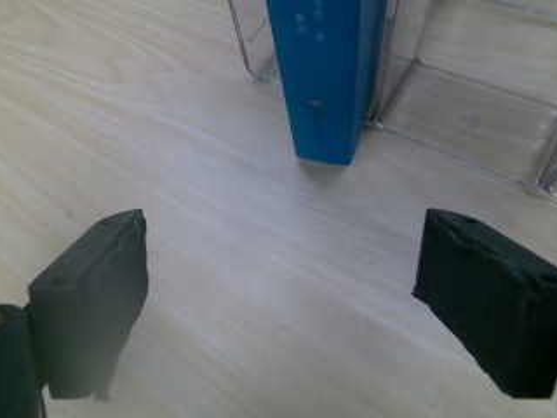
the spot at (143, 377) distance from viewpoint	16.9 cm.
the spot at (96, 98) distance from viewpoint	23.8 cm.
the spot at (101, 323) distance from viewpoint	7.0 cm.
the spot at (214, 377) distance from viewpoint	16.5 cm.
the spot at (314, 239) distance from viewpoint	18.3 cm.
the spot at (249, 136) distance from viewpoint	21.0 cm.
